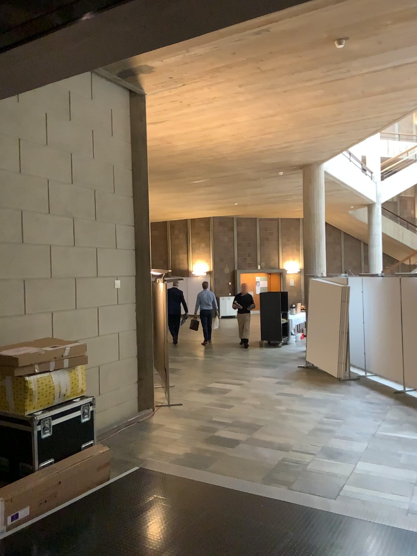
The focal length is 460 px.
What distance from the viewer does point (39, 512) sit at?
3.91 m

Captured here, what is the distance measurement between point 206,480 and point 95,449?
1144 mm

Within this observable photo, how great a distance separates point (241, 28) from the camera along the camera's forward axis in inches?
66.6

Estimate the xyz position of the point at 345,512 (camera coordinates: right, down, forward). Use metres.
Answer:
(1.15, 2.00, 3.92)

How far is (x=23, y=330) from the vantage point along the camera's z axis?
172 inches

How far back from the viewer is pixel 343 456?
4.96 metres

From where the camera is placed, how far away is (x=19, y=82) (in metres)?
2.12

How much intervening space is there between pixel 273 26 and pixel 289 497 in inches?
152

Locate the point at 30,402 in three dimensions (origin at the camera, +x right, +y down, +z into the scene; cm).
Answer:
(-167, 117, 431)

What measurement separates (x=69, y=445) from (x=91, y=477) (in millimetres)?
375

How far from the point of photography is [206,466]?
15.7 feet

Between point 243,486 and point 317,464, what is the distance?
2.80 ft

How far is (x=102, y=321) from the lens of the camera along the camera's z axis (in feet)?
16.2

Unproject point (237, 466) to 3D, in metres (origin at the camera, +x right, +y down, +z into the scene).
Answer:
(0.28, 1.97, 4.78)

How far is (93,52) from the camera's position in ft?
6.06

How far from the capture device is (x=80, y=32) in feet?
5.60
